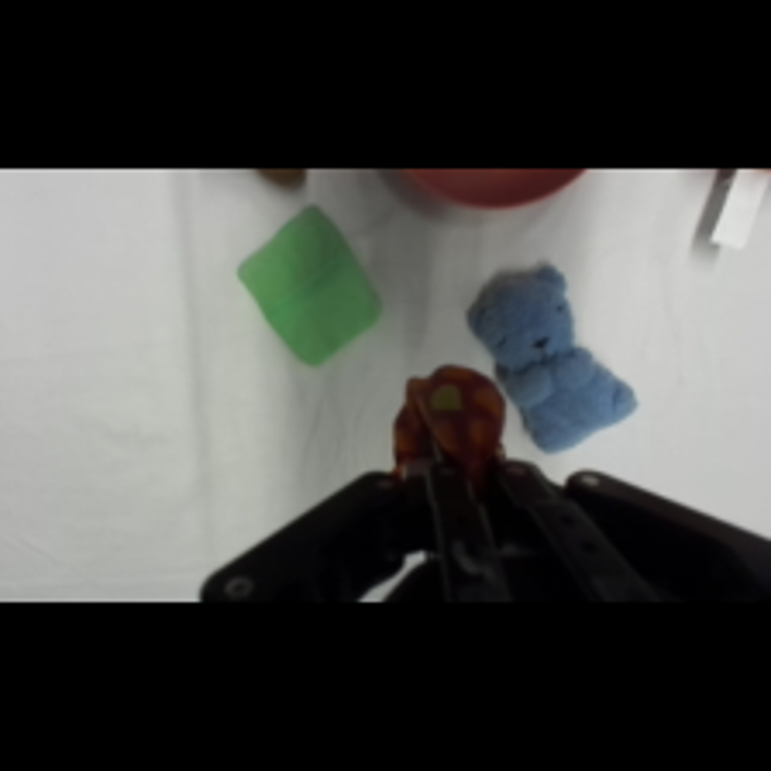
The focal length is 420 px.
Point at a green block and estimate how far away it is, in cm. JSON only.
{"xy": [311, 283], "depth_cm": 29.6}
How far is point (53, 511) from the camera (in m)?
0.365
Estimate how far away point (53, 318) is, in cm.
32.6
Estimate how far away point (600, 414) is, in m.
0.314
